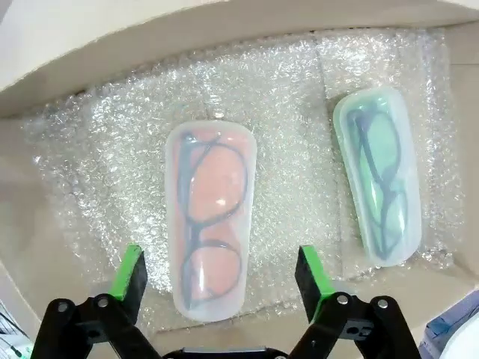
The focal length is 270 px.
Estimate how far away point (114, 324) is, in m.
0.08
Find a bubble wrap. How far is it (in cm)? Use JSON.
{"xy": [292, 98], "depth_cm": 19.4}
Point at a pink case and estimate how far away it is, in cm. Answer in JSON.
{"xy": [211, 225], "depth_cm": 20.7}
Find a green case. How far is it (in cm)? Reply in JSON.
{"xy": [378, 176], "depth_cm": 19.8}
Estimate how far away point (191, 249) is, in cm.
21.3
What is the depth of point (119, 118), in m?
0.17
